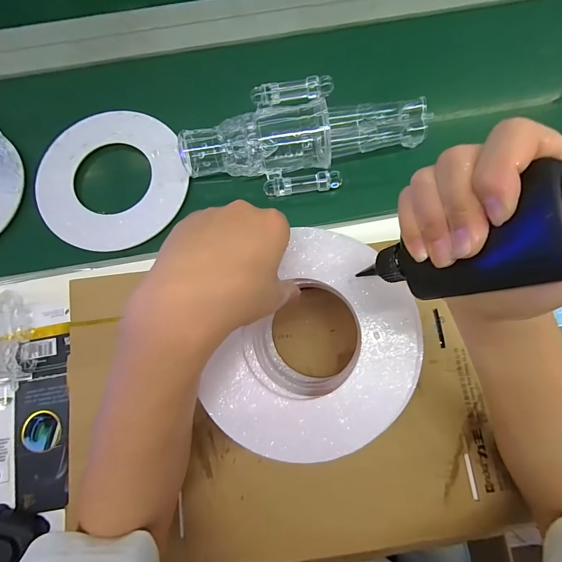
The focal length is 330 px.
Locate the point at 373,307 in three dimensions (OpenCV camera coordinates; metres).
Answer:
(0.081, 0.023, 0.288)

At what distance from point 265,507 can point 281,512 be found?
19mm

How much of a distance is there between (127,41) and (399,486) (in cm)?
66.8

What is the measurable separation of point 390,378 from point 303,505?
0.188 m

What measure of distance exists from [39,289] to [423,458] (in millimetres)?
489

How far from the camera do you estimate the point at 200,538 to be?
33.5cm

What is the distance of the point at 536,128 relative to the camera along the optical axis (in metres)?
0.148

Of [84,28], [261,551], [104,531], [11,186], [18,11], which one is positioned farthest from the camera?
[18,11]

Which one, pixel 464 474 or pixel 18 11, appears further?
pixel 18 11

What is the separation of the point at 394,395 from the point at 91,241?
0.387 metres

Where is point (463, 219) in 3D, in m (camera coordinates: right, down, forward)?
(0.094, -0.031, 0.169)

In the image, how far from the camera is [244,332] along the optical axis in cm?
29.0

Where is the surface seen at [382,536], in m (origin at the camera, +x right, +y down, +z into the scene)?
(0.104, 0.261, 0.336)

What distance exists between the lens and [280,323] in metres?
0.377

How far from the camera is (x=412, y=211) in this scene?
19.4 centimetres

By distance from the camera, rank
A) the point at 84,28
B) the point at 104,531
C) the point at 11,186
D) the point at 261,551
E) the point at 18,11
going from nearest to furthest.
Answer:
the point at 104,531 < the point at 261,551 < the point at 11,186 < the point at 84,28 < the point at 18,11

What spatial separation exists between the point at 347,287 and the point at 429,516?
0.256 metres

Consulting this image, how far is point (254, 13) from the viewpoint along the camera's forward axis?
0.485 metres

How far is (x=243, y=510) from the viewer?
34.4 centimetres

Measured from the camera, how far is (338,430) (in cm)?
26.7

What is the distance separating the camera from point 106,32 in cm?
48.1

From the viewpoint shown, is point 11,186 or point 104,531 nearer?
point 104,531

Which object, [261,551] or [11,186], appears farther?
[11,186]
